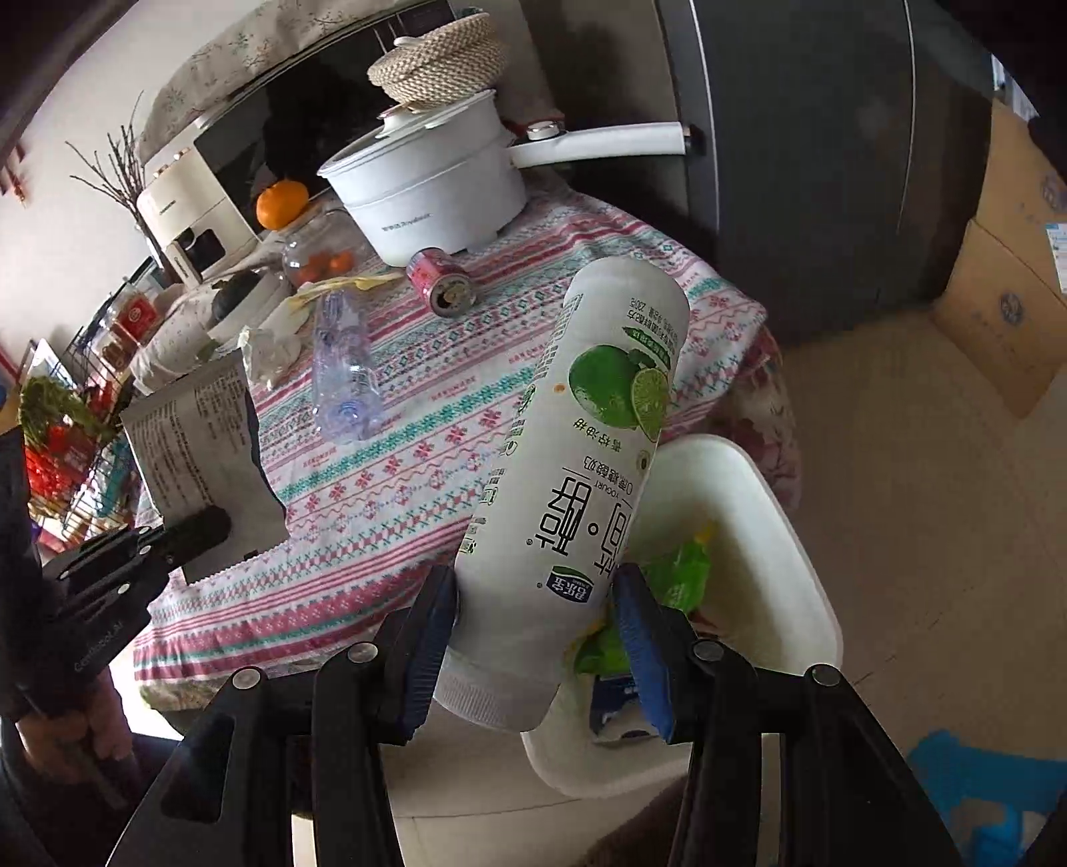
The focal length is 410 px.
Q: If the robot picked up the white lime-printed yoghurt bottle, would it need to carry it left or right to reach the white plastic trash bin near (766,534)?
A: right
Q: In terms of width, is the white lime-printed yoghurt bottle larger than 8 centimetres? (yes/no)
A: No.
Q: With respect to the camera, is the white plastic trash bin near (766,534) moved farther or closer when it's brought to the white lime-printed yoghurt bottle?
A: closer
